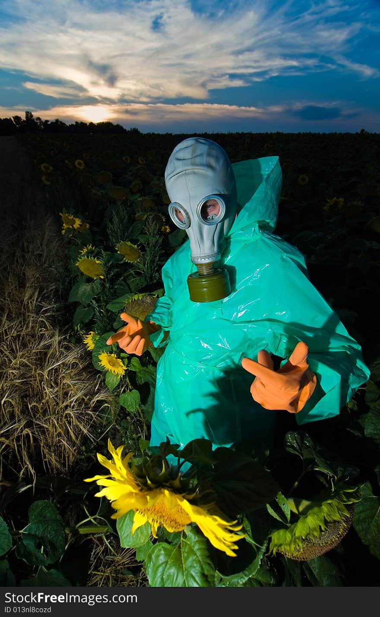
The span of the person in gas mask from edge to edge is 0.560 m.
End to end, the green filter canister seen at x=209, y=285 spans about 0.102 m.
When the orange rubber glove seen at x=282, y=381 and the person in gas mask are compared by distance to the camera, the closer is the orange rubber glove.
